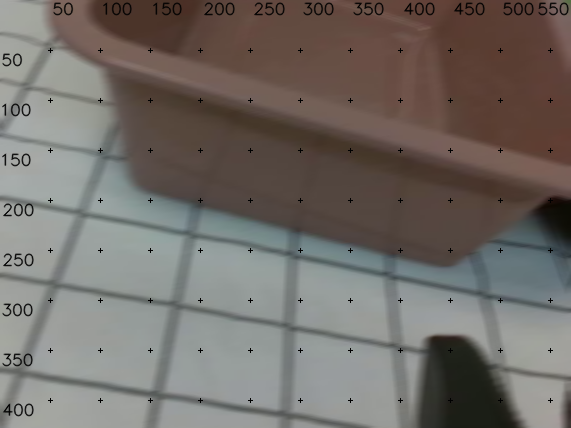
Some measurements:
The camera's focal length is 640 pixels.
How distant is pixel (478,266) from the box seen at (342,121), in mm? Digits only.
137
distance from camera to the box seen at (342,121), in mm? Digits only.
224
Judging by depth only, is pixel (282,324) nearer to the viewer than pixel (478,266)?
Yes
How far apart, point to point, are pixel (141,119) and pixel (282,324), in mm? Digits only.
100
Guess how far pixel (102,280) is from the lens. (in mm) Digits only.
257
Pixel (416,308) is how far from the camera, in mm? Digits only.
292
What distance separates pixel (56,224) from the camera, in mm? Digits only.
271
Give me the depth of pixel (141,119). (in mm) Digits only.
249
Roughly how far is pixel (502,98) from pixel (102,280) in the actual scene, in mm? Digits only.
228
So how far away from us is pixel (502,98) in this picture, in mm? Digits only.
349
